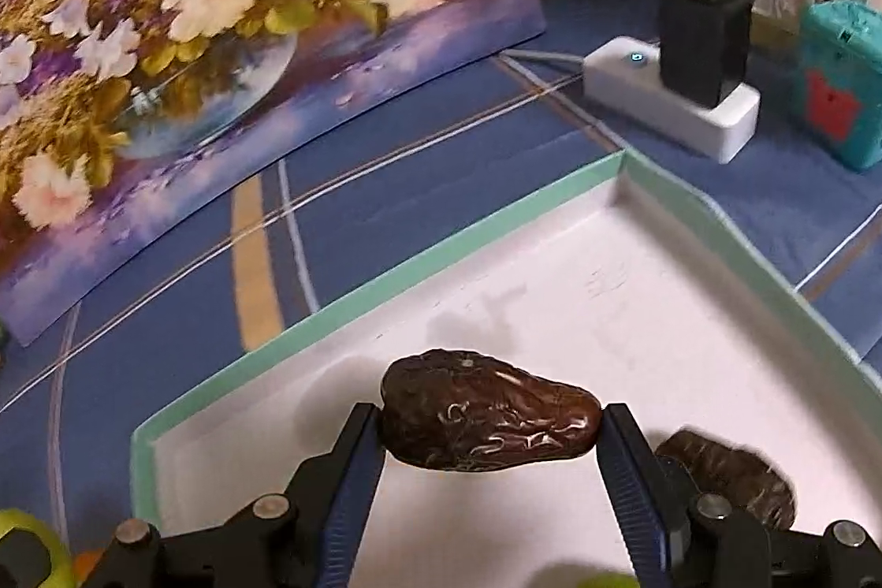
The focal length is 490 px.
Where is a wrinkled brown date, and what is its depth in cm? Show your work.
Location: (455, 408)
Edges: (383, 406), (600, 418)
Size in pixels = sqrt((600 - 383)^2 + (418 - 406)^2) = 217 px
Physical size: about 5.2 cm
Depth = focal length * physical size / size in pixels = 490 * 5.2 / 217 = 11.7 cm
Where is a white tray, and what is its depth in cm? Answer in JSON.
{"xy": [613, 284], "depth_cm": 21.7}
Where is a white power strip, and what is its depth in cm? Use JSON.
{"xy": [622, 74], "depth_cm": 27.7}
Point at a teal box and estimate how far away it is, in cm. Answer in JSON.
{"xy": [867, 70], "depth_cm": 18.2}
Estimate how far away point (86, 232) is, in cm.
30.1
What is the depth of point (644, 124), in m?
0.286
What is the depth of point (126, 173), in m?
0.297
